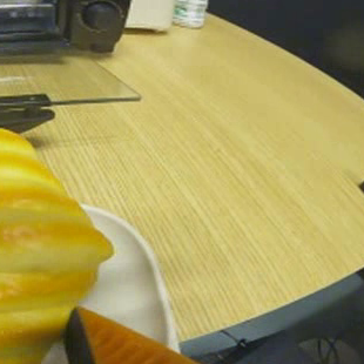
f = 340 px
> Need depth of the point at column 231, row 242 from the camera.
23.4 centimetres.
> Which of these two is further from the camera: the point at column 123, row 190, the point at column 179, row 40?
The point at column 179, row 40.
> From the camera, how far is the point at column 186, row 197?
23.8 centimetres.
> Could you tell me how far apart the point at column 103, row 327 and the point at column 82, row 19 really are?
29.3 centimetres.
> The point at column 82, row 19 closer than the point at column 80, row 145?
No.
> Estimate how far from the lens the point at column 103, row 327 is.
12.4 centimetres.
> How far is the point at column 179, row 40 located from the point at column 123, row 190?
37.8 centimetres.
